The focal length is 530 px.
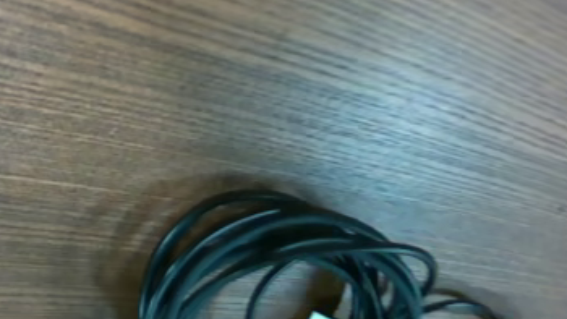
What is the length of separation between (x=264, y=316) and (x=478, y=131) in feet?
0.359

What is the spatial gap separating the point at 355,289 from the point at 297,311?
0.96 inches

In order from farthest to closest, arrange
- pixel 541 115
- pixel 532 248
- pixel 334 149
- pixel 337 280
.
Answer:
pixel 532 248, pixel 541 115, pixel 337 280, pixel 334 149

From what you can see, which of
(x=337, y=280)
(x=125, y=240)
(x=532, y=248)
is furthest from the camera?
(x=532, y=248)

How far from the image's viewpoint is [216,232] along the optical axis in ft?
0.521

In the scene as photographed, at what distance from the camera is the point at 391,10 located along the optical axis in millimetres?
175

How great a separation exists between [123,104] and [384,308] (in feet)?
0.407

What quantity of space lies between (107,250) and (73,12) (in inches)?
2.74

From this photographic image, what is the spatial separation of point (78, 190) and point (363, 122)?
3.78 inches

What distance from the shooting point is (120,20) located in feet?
0.453

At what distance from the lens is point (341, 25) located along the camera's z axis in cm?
16.8

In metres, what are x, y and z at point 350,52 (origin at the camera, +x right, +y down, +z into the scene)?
(0.021, -0.034, 0.173)

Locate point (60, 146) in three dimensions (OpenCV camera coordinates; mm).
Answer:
(-61, -4, 141)

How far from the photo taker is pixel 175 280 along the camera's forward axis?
16.1 centimetres

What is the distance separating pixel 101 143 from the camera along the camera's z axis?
0.478ft

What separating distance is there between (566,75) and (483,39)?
0.051 metres

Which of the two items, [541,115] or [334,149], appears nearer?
[334,149]

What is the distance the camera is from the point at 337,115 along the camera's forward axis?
0.178 m

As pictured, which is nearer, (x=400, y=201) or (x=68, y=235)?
(x=68, y=235)

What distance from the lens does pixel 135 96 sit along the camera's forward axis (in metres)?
0.146

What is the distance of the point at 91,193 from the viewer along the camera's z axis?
0.149 m

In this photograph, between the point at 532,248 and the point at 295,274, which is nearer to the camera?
the point at 295,274

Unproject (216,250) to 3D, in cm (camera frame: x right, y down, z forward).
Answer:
(-2.1, 2.8, 15.8)
